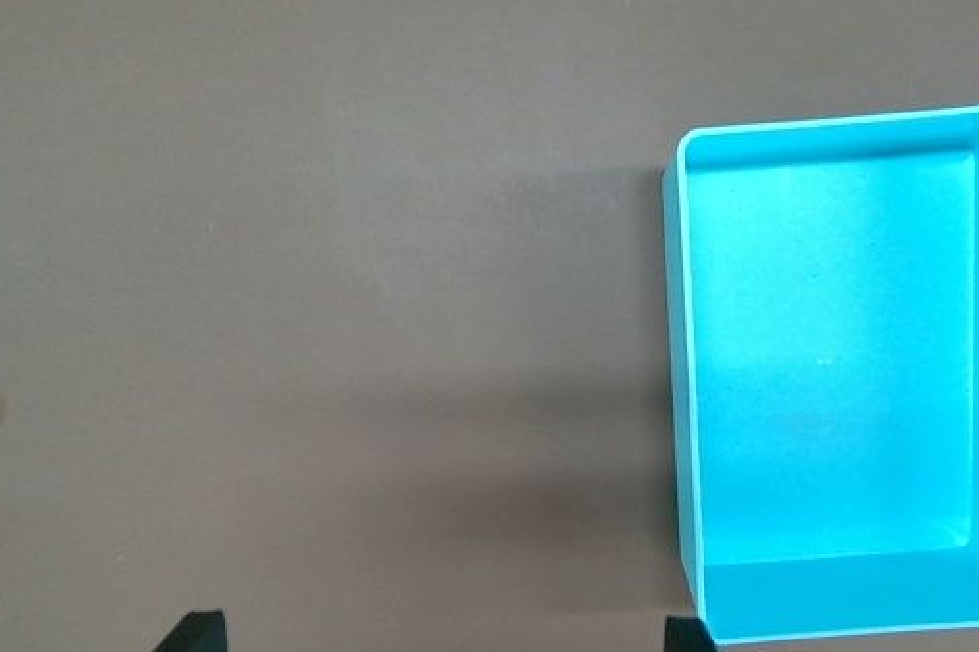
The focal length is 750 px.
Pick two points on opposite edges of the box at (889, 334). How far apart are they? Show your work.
Physical size: about 31.8 cm
Opposite edges: (878, 115), (904, 630)
Size in the image = sqrt((904 - 878)^2 + (630 - 115)^2) = 516 px
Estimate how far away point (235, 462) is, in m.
0.570
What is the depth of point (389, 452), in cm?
56.5
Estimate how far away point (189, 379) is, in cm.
56.3
